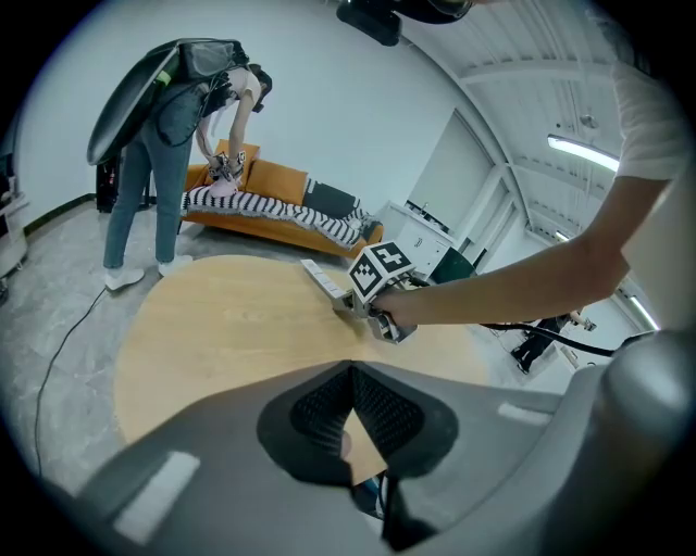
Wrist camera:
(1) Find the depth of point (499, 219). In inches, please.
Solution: 112.8 inches.
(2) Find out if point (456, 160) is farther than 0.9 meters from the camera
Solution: Yes.
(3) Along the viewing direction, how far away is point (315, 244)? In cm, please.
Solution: 132.2 centimeters.
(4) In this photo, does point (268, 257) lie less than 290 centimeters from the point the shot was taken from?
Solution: Yes.
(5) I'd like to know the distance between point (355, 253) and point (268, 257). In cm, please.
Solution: 74.5 centimeters.
